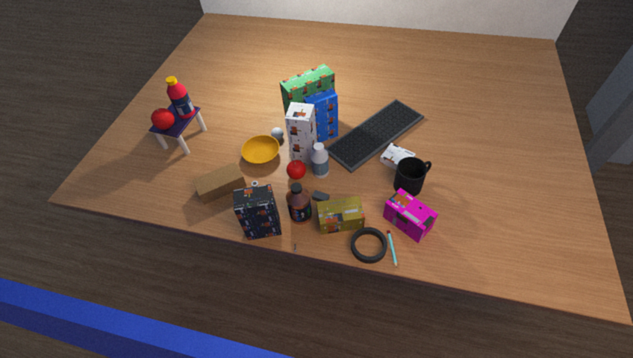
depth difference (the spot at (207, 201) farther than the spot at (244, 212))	192 millimetres.
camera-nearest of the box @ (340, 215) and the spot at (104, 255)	The box @ (340, 215).
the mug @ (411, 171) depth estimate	1042 millimetres.
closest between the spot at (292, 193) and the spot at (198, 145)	The spot at (292, 193).
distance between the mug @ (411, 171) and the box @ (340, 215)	281 millimetres.
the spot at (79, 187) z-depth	1107 millimetres.
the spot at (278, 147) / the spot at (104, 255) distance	1393 millimetres.
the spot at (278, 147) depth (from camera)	1128 millimetres.
